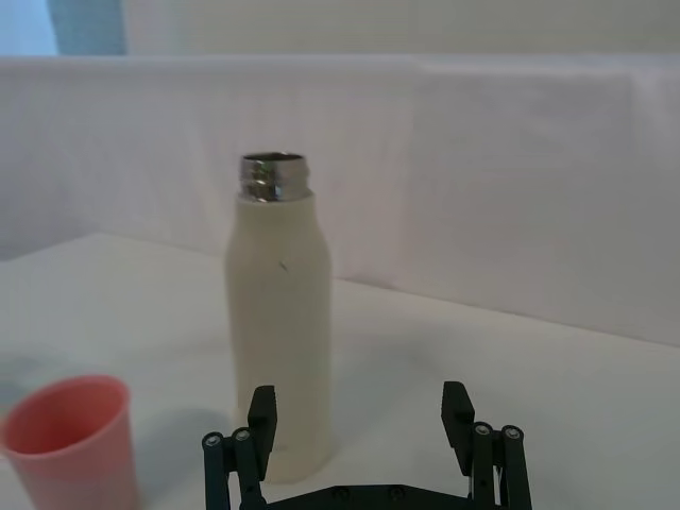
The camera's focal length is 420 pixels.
Input: Is it the surface at x=237, y=298 or the surface at x=511, y=237 that's closer to the camera?
Output: surface at x=237, y=298
Input: how about the surface at x=204, y=104, is it farther than 10 inches from the camera
(yes/no)
Output: Yes
Input: how far the surface at x=525, y=360 from the surface at x=193, y=88
Give it in inches. No need to be exact. Number only.
Output: 22
Input: How much distance separates the camera from the surface at x=282, y=57? Give it in inches. No need to be exact. Number only.
Output: 20
Input: Compute the depth of the surface at x=632, y=289 in camera coordinates. Give it in inches. No need to be exact. Number only.
Output: 18
Input: Based on this photo, what's the distance between the surface at x=282, y=57 and the surface at x=632, y=289? Give it in inches. No need to be exact. Number only.
Output: 19
Input: Estimate depth: the surface at x=193, y=88. Give it in inches. No need to be exact. Number only.
Output: 23
